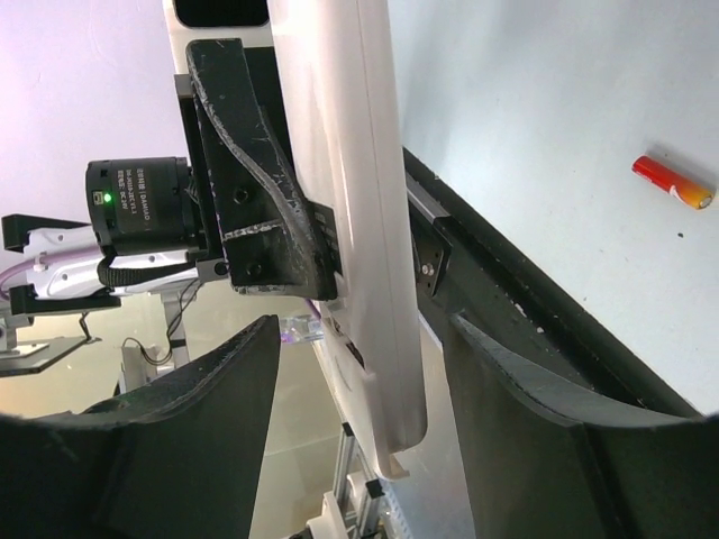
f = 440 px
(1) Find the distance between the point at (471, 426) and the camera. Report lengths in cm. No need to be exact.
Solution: about 11 cm
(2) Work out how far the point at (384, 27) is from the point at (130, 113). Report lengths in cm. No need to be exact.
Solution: about 68 cm
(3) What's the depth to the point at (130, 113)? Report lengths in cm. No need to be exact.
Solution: about 64 cm
